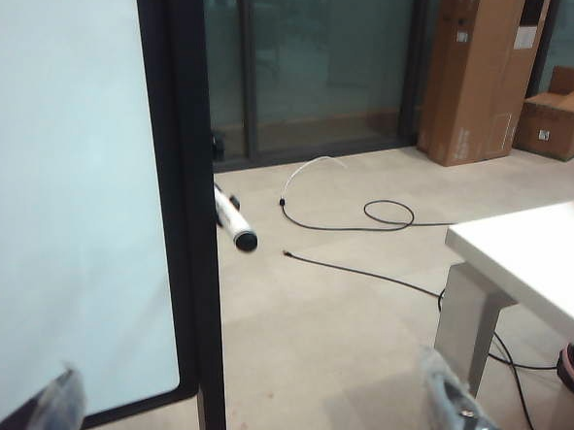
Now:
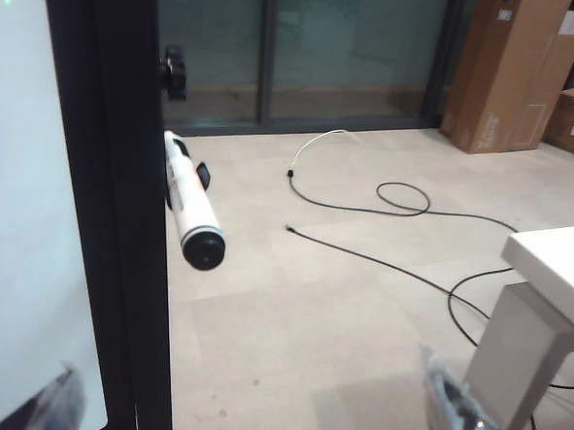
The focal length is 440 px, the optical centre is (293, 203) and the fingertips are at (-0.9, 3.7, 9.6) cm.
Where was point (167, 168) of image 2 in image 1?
[214, 200]
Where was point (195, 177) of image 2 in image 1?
[231, 204]
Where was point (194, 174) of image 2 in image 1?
[230, 202]
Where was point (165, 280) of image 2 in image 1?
[218, 275]
